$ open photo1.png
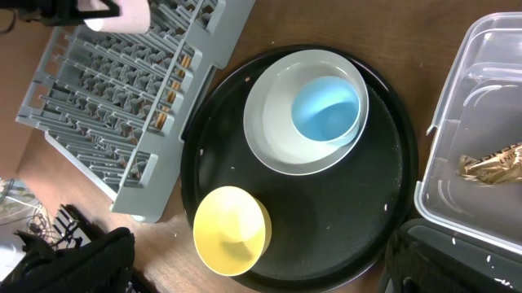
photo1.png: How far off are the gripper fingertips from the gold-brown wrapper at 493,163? Roughly 0.292 m.
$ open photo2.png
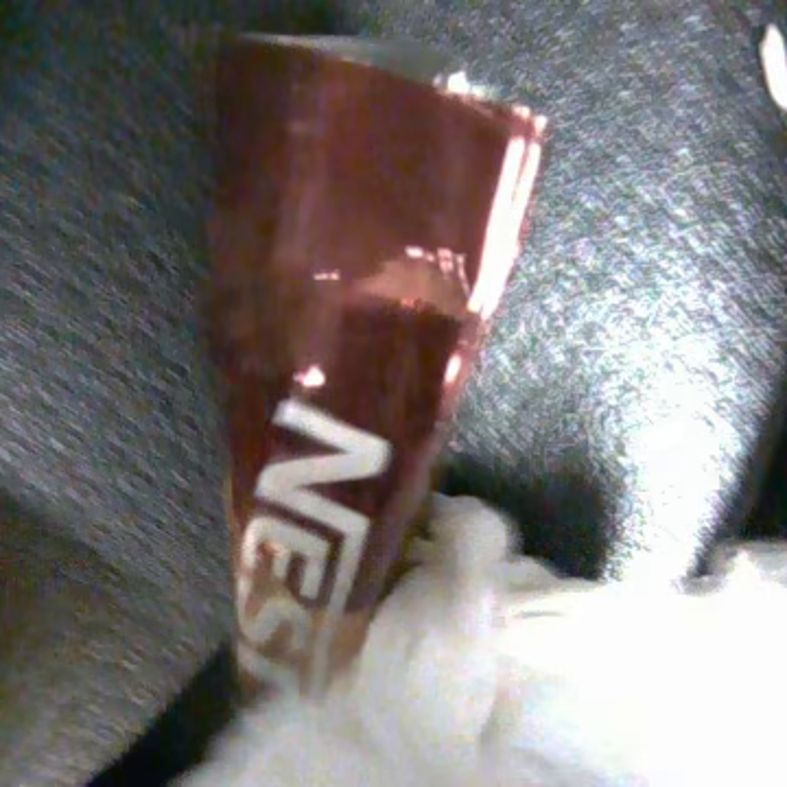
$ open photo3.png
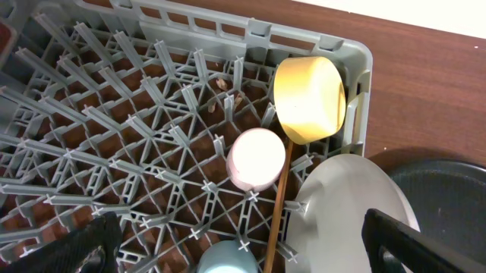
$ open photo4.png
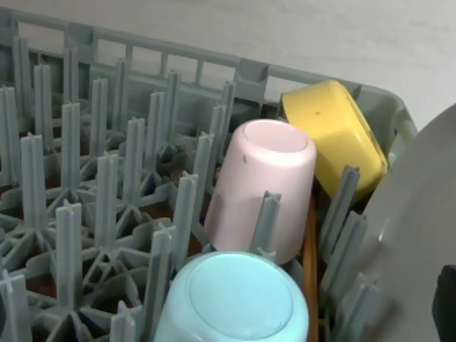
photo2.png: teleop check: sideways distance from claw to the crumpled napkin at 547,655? Right: 0.020 m.
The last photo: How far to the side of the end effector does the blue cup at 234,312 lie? Right: 0.006 m.
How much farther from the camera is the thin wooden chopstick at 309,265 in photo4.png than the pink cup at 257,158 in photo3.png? 0.049 m.
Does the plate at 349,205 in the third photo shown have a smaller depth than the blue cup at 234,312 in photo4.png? No.
